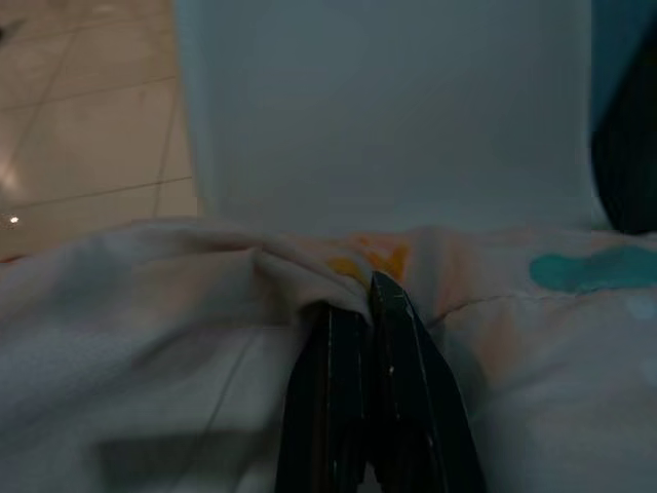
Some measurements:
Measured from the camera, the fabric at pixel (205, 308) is 0.09 meters away.
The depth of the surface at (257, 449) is 0.09 meters.
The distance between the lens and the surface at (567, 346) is 0.09 meters.
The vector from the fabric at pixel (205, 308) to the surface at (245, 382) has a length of 0.02 meters.
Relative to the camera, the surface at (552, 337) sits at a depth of 0.09 meters.
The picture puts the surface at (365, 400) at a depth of 0.07 meters.
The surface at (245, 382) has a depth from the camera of 0.09 meters.
